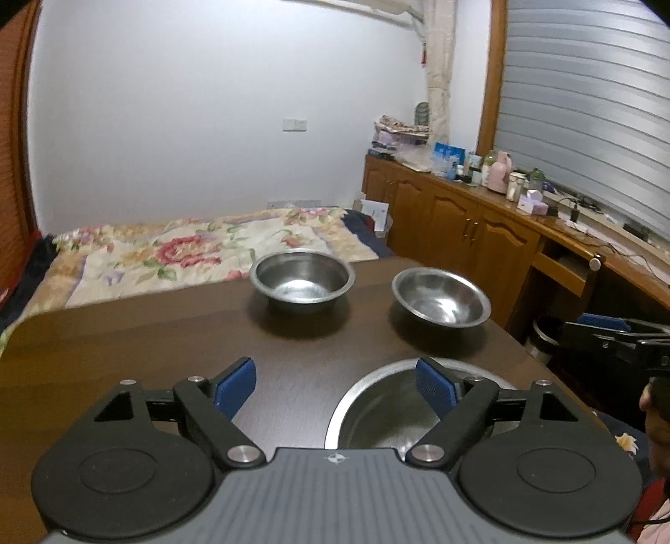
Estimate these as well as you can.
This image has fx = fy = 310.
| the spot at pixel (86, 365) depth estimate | 26 cm. |
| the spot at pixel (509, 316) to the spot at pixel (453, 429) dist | 149 cm. |
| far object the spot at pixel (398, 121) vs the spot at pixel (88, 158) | The spot at pixel (398, 121). |
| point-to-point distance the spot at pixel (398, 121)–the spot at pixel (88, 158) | 222 cm. |
